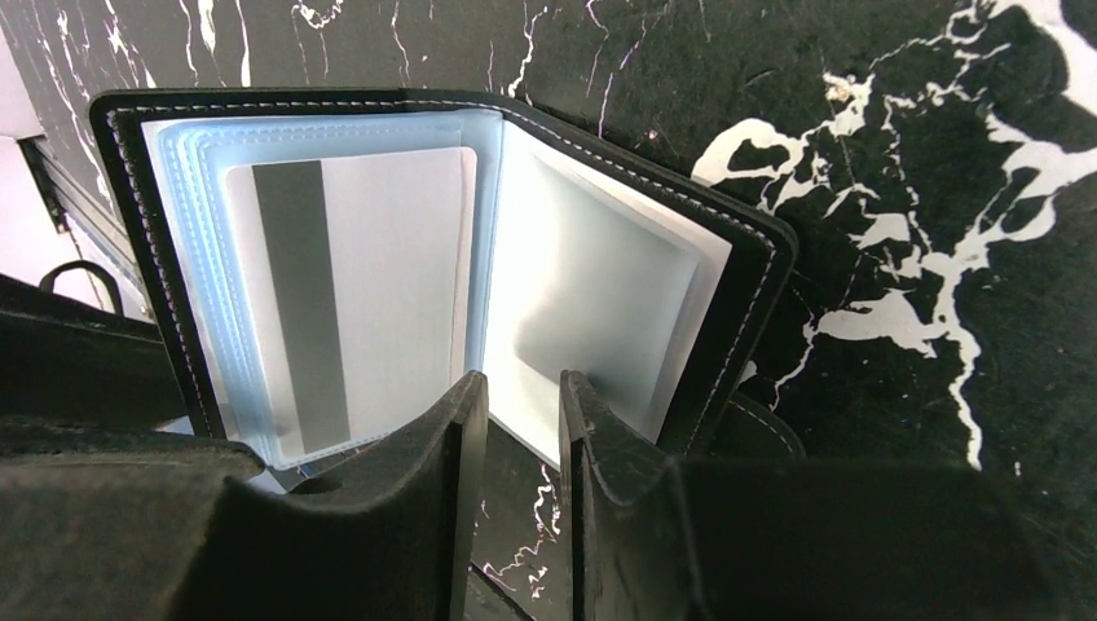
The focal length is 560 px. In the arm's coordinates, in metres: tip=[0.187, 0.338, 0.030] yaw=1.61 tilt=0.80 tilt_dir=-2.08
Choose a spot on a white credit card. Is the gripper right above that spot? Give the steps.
White credit card: pixel (388, 285)
Going straight down, the gripper lands at: (542, 368)
Offset right in the picture ≈ -0.025 m
Offset up in the picture ≈ 0.028 m
Picture right, in the arm's axes = (cos(yaw), sin(yaw)) = (cos(1.61), sin(1.61)) = (-0.039, 0.999)
Picture up, in the arm's axes = (-sin(yaw), cos(yaw)) = (-0.999, -0.039)
Move = offset right × picture right + offset up × picture up = -0.025 × (-0.039, 0.999) + 0.028 × (-0.999, -0.039) = (-0.027, -0.026) m
Target = tip + move = (0.187, 0.338) + (-0.027, -0.026) = (0.160, 0.312) m
Length of the move = √((-0.027)² + (-0.026)²) = 0.037 m
Lined up (within 0.02 m)? 0.037 ≥ 0.02, so no
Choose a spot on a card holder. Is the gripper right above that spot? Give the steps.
Card holder: pixel (763, 272)
Going straight down, the gripper lands at: (542, 368)
Offset right in the picture ≈ 0.055 m
Offset up in the picture ≈ 0.044 m
Picture right, in the arm's axes = (cos(yaw), sin(yaw)) = (cos(1.61), sin(1.61)) = (-0.039, 0.999)
Picture up, in the arm's axes = (-sin(yaw), cos(yaw)) = (-0.999, -0.039)
Move = offset right × picture right + offset up × picture up = 0.055 × (-0.039, 0.999) + 0.044 × (-0.999, -0.039) = (-0.046, 0.053) m
Target = tip + move = (0.187, 0.338) + (-0.046, 0.053) = (0.141, 0.391) m
Length of the move = √((-0.046)² + 0.053²) = 0.070 m
Lined up (within 0.02 m)? 0.070 ≥ 0.02, so no
